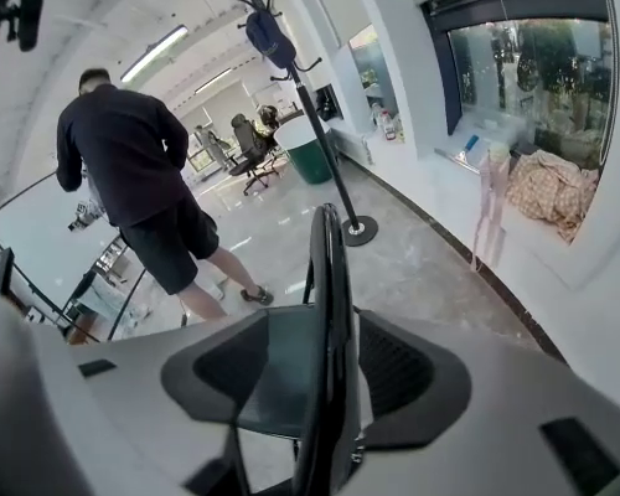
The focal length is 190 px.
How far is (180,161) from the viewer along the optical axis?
75.8 centimetres

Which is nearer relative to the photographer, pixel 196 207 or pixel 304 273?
pixel 196 207

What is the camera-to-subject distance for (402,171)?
1.094 metres

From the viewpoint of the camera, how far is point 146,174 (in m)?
0.565

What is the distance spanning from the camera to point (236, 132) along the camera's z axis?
2.613 meters

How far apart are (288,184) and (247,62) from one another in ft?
14.198

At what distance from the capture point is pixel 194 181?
5122 mm

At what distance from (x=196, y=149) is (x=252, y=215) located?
4389mm

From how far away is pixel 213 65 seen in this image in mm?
3110

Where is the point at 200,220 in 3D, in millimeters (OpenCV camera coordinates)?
(-556, -130, 861)

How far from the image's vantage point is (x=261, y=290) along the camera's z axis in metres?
1.217

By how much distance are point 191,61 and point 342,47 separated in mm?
4222

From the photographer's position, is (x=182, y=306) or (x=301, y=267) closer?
(x=301, y=267)

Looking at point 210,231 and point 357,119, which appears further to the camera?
point 357,119

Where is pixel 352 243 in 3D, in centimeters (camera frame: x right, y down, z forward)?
(29.3, -2.7, 126.8)

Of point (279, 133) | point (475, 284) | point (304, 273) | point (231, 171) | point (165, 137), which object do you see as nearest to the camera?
point (165, 137)

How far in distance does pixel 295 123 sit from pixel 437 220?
7.777 feet

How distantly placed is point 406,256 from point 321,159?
1.452m

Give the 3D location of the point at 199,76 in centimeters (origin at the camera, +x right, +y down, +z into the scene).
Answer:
(-292.8, -433.6, 319.6)

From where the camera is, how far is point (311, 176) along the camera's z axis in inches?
82.36

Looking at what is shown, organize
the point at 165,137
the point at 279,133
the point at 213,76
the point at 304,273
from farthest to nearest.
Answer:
the point at 213,76
the point at 279,133
the point at 304,273
the point at 165,137

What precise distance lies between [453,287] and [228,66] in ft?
20.647

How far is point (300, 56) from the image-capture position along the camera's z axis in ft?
6.390
